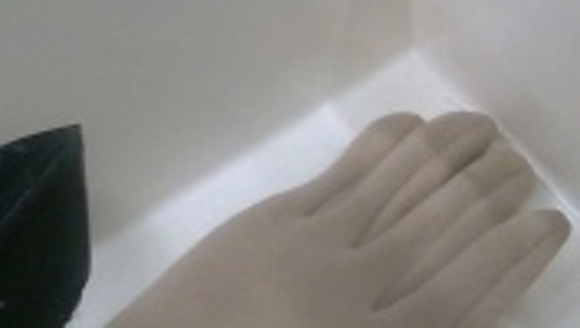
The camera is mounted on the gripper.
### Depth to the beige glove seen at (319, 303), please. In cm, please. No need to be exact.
I'd estimate 24 cm.

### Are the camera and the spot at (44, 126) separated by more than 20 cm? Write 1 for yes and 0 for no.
1

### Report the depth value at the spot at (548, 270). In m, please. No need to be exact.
It's about 0.27 m away.

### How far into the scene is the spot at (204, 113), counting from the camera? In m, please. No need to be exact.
Close to 0.29 m.

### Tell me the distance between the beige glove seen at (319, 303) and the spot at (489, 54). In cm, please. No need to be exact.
Around 12 cm.

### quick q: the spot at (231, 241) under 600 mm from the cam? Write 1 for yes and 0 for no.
1

